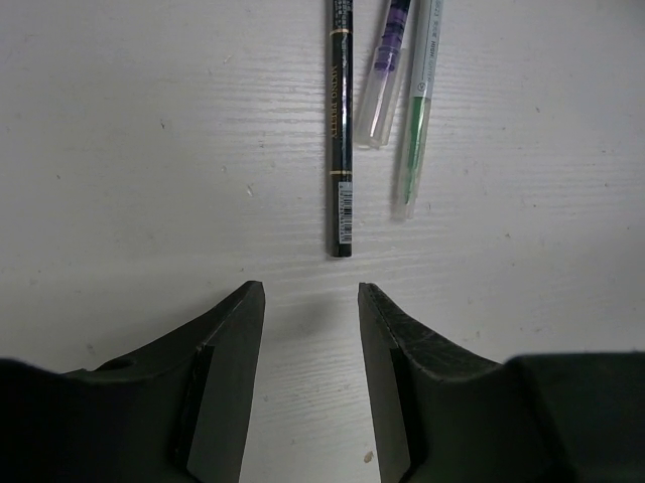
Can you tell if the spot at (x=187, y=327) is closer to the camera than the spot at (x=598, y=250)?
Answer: Yes
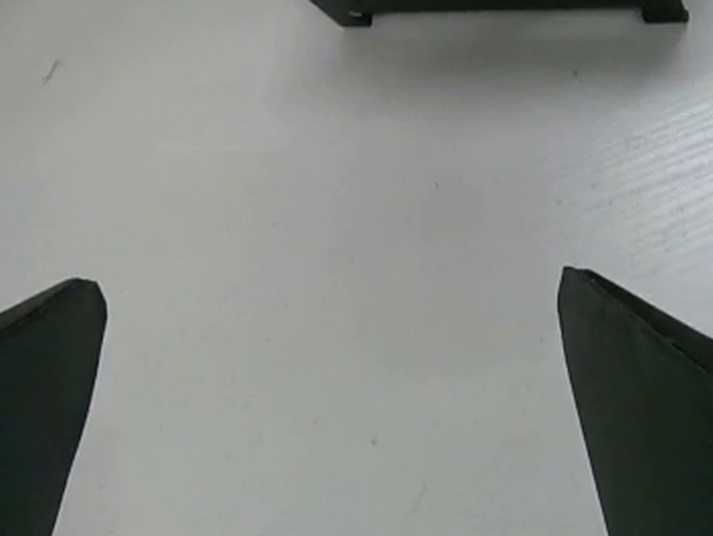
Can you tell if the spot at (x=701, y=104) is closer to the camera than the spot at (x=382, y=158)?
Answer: Yes
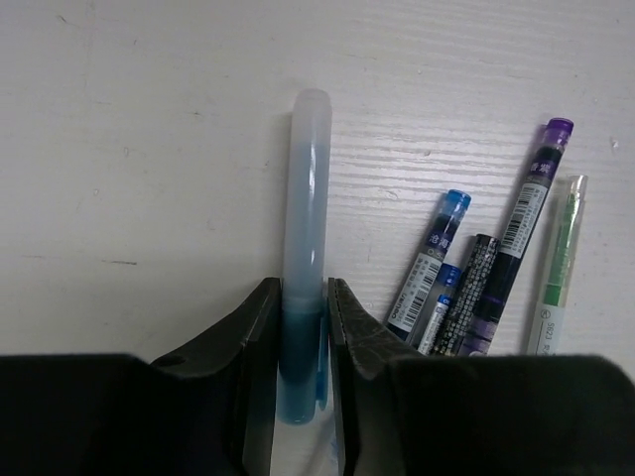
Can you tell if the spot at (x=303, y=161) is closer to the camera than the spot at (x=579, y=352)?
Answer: Yes
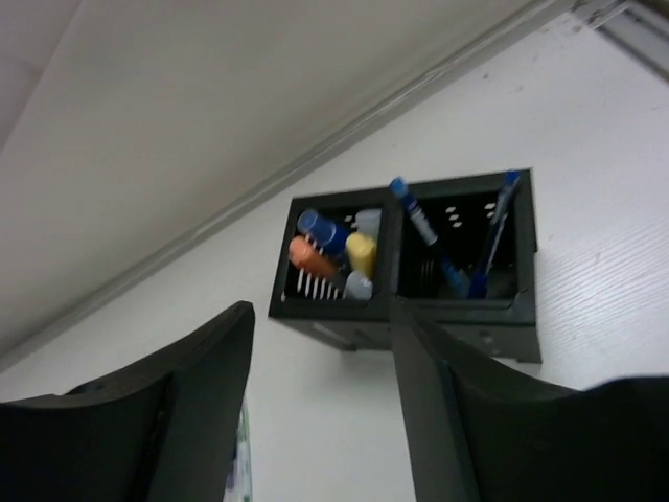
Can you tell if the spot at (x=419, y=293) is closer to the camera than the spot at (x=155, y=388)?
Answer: No
